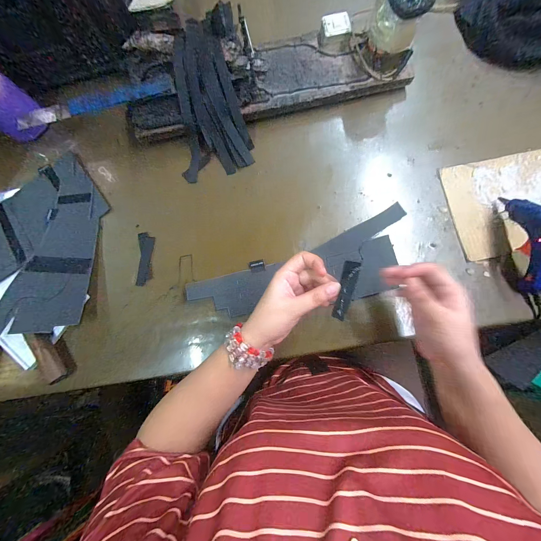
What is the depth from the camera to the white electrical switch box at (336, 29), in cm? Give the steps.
Edge pixels: (335, 13), (335, 52)
Physical span parallel to the image plane ~ 6.9 cm
Span in the image = 52 - 13 = 39 px
Focal length ~ 240 px
Distance = focal length * physical span / span in the image = 240 * 6.9 / 39 = 42.5 cm
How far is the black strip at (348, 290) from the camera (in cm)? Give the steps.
Edge pixels: (354, 261), (339, 320)
Physical span parallel to the image plane ~ 6.4 cm
Span in the image = sqrt((354 - 339)**2 + (320 - 261)**2) = 61 px
Distance = focal length * physical span / span in the image = 240 * 6.4 / 61 = 25.2 cm
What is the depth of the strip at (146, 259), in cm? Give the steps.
Edge pixels: (146, 232), (143, 285)
Physical span parallel to the image plane ~ 9.5 cm
Span in the image = sqrt((146 - 143)**2 + (285 - 232)**2) = 53 px
Distance = focal length * physical span / span in the image = 240 * 9.5 / 53 = 43.0 cm
